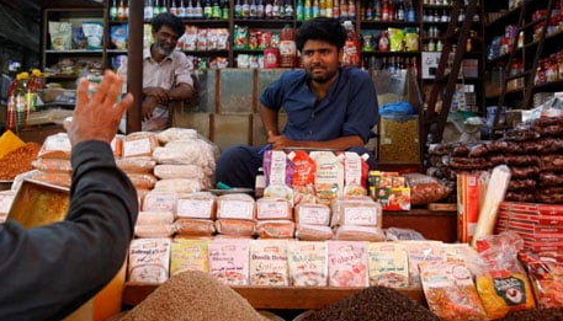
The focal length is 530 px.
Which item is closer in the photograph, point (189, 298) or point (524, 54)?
point (189, 298)

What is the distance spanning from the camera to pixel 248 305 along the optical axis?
1.44 m

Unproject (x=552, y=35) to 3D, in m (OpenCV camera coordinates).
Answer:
(2.38, -1.10, 4.58)

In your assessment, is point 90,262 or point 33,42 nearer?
point 90,262

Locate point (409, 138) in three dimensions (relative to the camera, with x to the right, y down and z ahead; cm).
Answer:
(95, -16, 389)

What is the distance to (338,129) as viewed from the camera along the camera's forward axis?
9.35 ft

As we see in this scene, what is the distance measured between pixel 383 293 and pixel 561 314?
46 cm

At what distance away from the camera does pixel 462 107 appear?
563cm

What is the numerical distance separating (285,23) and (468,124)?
230cm

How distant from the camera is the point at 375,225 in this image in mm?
1758

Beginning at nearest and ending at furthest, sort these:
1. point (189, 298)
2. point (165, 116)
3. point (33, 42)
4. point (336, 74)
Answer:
point (189, 298), point (336, 74), point (165, 116), point (33, 42)

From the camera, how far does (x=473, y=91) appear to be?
583 centimetres

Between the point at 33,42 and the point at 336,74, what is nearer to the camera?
the point at 336,74

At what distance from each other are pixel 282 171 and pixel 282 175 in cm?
1

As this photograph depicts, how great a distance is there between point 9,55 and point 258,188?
16.0 feet

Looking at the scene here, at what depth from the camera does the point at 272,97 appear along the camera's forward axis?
316 cm

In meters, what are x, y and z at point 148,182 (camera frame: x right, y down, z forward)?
(-0.52, 0.09, 2.07)

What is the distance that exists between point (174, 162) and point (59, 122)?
1.38 m

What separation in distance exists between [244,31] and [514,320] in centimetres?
479

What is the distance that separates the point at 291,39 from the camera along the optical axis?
4.48 metres

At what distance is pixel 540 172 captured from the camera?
194 cm

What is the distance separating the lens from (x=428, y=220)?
206 centimetres

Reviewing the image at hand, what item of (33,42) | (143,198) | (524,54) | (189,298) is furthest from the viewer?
(33,42)
